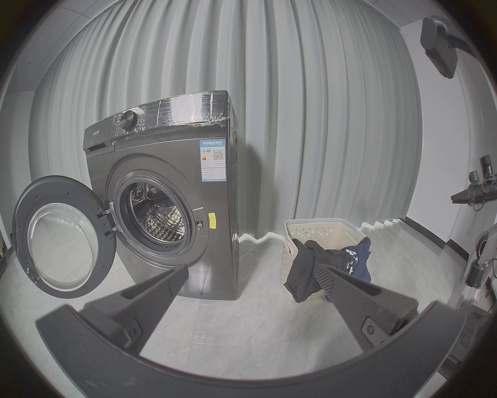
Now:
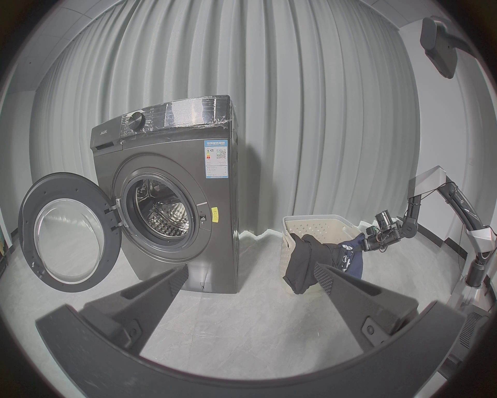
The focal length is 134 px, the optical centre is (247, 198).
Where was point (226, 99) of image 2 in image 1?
[224, 95]
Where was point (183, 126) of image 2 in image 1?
[177, 125]
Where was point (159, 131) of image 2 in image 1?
[151, 130]
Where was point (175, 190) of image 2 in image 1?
[169, 194]
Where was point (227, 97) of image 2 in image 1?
[224, 92]
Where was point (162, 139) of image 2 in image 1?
[155, 139]
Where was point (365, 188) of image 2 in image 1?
[368, 190]
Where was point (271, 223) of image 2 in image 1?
[272, 227]
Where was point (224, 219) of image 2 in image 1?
[223, 223]
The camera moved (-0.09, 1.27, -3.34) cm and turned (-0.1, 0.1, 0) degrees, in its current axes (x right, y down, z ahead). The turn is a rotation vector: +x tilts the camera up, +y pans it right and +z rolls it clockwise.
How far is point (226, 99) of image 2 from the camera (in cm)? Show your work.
In image 1: (224, 95)
Lens distortion: too large to triangulate
Depth ≈ 31.4 cm
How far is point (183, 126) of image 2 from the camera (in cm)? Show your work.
In image 1: (177, 125)
Lens distortion: too large to triangulate
Depth ≈ 32.4 cm
